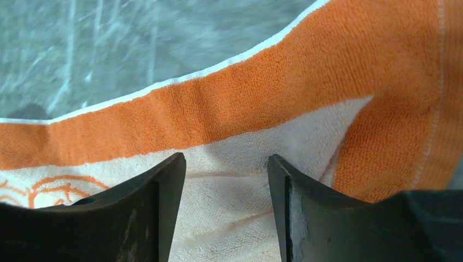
### The towel at (x=338, y=96), left or right of the fingertips, and how much? Use a full sentence.
Laterally, the towel at (x=338, y=96) lies away from the gripper tips by 6.1 cm right.

### Guess how far the towel at (x=338, y=96) is from the lens. Use a full sentence.
The range from the camera to the towel at (x=338, y=96) is 12.8 cm.

